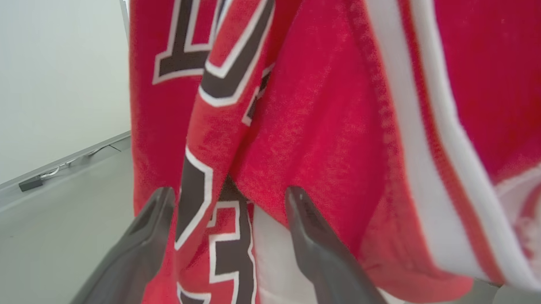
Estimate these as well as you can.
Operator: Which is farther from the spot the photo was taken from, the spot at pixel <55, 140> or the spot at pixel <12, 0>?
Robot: the spot at pixel <55, 140>
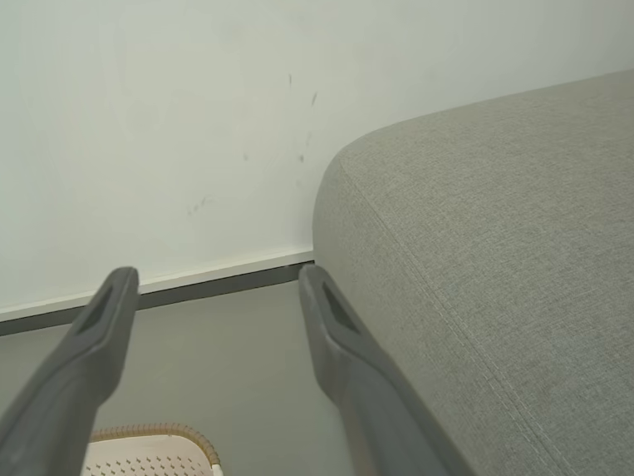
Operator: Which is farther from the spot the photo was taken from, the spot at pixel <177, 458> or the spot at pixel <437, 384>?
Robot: the spot at pixel <177, 458>
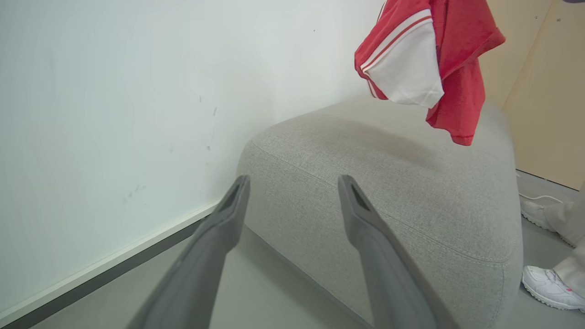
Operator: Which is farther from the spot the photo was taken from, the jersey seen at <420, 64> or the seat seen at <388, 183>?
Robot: the seat
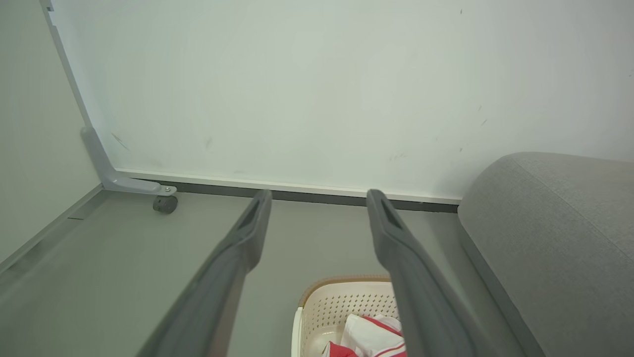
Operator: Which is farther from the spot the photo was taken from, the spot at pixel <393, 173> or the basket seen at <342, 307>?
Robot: the spot at pixel <393, 173>
